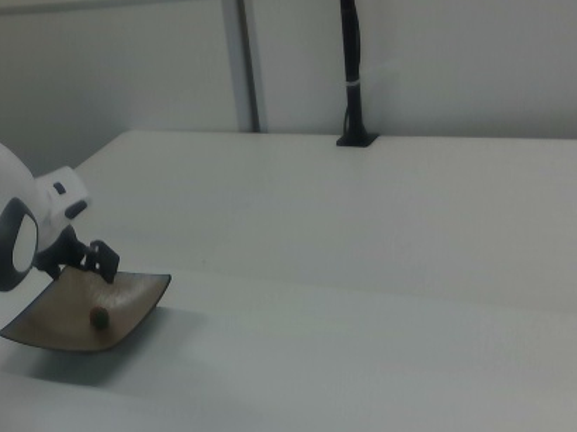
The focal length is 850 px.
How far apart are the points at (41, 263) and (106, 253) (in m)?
0.093
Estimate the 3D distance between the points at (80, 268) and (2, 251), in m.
0.243
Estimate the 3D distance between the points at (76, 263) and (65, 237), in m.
0.066
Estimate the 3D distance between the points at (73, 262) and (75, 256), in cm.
1.5
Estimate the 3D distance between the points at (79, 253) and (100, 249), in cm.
3.1
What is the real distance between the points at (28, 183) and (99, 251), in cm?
17.6
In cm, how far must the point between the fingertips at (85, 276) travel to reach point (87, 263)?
7.3
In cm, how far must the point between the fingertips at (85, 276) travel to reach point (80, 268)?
7.9
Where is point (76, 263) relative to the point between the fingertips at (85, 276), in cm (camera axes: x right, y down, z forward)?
-0.3, -1.4, -8.5
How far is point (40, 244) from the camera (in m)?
1.116
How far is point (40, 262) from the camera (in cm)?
117.3
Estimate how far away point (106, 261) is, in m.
1.205
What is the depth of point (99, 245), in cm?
119.2
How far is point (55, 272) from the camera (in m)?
1.305
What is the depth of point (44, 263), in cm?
117.6
